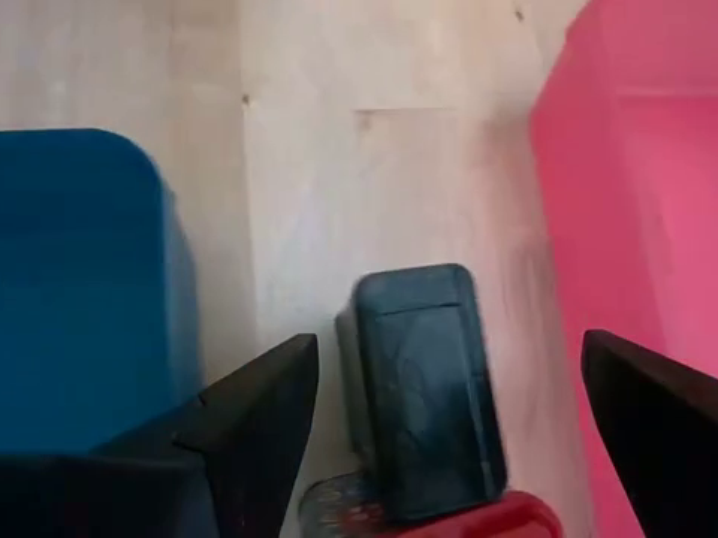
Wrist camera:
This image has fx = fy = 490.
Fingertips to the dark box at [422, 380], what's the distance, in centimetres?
1.1 centimetres
